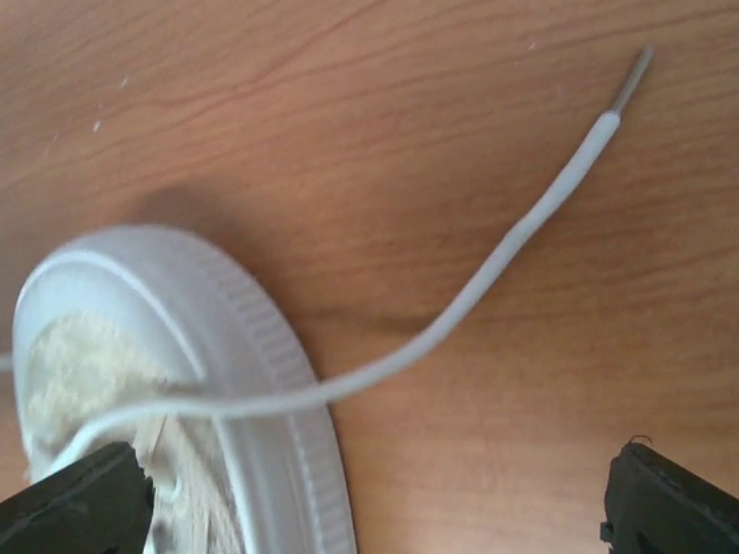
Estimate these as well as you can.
Prompt: How far is the point at (246, 361) from where the picture was taken? Measure in cm. A rough figure will do. Digits only.
Response: 15

Prompt: The point at (436, 76) — depth? Measure in cm. A rough figure will do. Digits only.
Response: 17

Prompt: What's the range from the camera to the point at (241, 521)? Measure in cm. A rough figure will do. Digits only.
Response: 13

Prompt: What's the distance from my viewpoint to the point at (729, 200)? Measure in cm. A rough figure will do. Digits only.
Response: 13

